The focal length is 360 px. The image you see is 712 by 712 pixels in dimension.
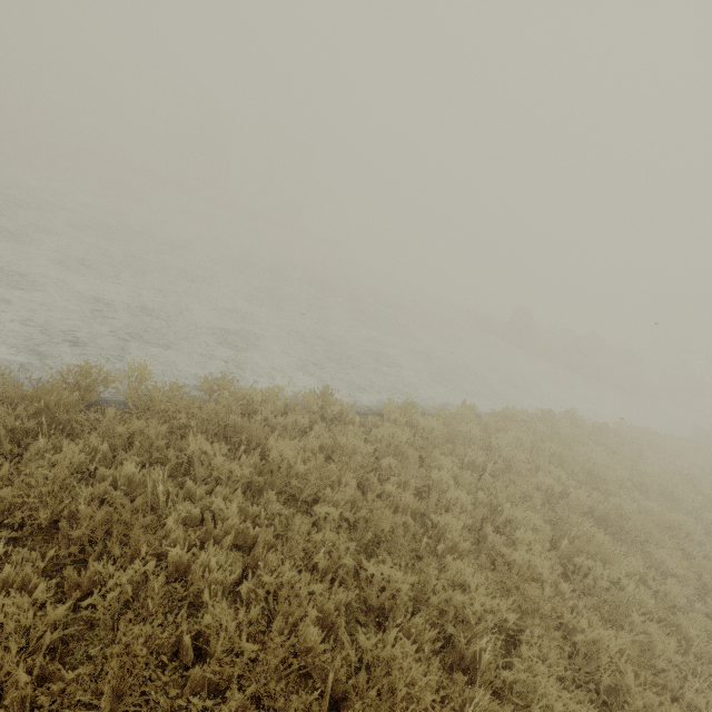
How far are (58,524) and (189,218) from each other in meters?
29.5

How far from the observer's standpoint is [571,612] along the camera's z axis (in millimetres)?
4582

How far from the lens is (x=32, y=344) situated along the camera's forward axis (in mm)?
5922

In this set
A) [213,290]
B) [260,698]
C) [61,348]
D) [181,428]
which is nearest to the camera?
[260,698]

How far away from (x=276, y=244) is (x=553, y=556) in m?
33.1

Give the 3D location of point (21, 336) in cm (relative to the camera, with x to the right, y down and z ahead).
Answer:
(-563, -33, 600)

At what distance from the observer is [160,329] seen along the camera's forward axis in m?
8.16

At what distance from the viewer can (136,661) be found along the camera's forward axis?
223cm

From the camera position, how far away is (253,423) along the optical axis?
4.95m

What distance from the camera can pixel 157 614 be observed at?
106 inches

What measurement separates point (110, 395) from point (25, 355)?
1.64m

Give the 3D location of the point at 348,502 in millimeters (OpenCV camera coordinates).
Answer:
(-95, 1921, 4676)

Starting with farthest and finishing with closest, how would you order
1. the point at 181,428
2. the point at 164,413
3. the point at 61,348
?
the point at 61,348 → the point at 181,428 → the point at 164,413

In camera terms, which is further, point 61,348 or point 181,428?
point 61,348

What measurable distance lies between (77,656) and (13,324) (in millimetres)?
6072

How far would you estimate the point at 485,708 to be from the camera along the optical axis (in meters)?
2.96

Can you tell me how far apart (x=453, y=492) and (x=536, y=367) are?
67.0 ft

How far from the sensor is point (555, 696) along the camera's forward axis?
306cm

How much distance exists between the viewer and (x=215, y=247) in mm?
19984

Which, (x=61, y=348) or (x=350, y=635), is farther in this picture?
(x=61, y=348)

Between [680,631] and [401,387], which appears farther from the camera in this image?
[401,387]
